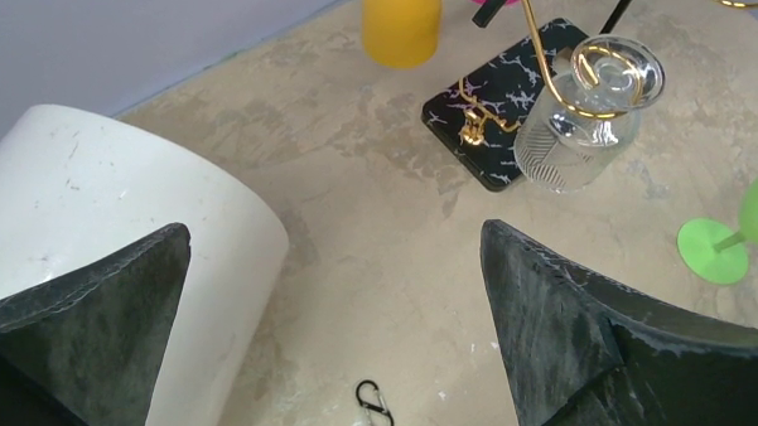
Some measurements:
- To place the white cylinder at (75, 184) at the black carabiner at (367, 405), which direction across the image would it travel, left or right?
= right
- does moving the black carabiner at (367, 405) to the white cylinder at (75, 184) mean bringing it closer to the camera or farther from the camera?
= closer
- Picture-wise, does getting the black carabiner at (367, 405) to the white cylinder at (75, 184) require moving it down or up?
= up
